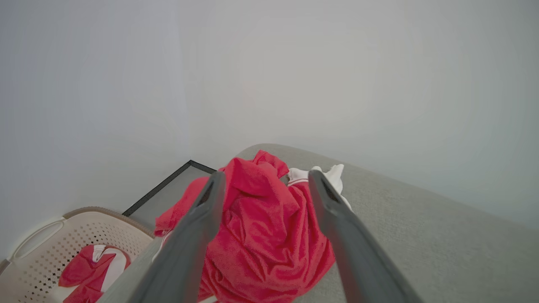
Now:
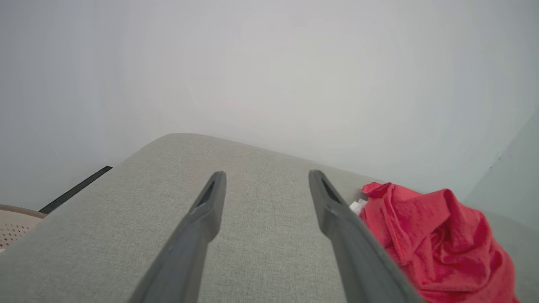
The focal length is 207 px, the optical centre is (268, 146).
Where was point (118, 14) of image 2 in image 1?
[213, 12]
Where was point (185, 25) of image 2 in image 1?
[285, 20]
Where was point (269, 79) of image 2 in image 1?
[389, 87]
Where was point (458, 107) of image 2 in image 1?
out of view
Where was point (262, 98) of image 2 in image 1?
[374, 111]
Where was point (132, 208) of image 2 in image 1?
hidden
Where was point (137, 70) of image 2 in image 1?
[228, 74]
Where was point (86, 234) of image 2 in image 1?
out of view
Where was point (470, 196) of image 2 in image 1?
out of view
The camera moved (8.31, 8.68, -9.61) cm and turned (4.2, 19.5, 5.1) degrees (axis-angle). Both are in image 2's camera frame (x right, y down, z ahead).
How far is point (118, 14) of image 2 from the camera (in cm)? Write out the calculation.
Match in image 1: (213, 12)
Lens distortion: too large to triangulate
Depth by eye ≈ 55.3 cm
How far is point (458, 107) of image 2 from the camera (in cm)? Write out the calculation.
Match in image 1: out of view, so can't triangulate
Depth by eye ≈ 60.7 cm
